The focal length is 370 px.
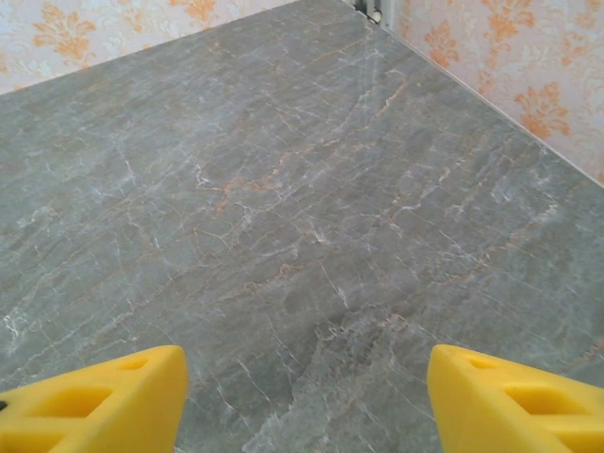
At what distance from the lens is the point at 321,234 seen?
227mm

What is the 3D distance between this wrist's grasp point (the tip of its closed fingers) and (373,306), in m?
0.108

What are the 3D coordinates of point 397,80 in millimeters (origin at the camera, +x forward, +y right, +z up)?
(318, 80, 124)

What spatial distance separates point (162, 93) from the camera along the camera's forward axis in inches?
13.83

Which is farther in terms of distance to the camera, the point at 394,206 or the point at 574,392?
the point at 394,206

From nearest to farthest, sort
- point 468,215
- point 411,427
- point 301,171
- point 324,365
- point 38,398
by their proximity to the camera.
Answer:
1. point 38,398
2. point 411,427
3. point 324,365
4. point 468,215
5. point 301,171

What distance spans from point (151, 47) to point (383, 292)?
38.7 cm

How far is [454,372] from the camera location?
0.257ft

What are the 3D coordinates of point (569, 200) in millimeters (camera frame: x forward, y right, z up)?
(221, 159, 14)

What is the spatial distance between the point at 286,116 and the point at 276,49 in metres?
0.116

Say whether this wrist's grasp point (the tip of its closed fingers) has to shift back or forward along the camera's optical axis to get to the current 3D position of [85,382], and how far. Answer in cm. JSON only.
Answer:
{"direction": "back", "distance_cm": 2.3}

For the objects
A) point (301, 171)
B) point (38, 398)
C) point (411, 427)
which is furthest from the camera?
point (301, 171)

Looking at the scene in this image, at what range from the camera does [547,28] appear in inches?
10.94

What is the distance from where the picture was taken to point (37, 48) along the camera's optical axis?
379mm

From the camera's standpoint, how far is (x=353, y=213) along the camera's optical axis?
23.4 centimetres

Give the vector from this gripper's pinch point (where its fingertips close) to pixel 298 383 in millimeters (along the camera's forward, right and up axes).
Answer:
(82, -4, -41)

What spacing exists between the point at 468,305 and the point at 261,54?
312 mm

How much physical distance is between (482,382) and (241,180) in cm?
21.9

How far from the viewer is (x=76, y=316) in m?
0.212

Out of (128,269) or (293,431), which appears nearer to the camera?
(293,431)

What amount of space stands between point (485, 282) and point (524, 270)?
23mm

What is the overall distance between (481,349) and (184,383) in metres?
0.142

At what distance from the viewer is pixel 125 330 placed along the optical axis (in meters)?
0.203

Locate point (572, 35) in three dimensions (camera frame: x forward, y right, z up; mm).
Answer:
(262, 191, 135)

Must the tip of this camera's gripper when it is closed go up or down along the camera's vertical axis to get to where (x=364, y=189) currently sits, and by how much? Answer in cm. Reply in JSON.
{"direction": "up", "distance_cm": 5.8}

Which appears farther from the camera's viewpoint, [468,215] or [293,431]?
[468,215]

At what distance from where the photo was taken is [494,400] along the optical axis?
64 millimetres
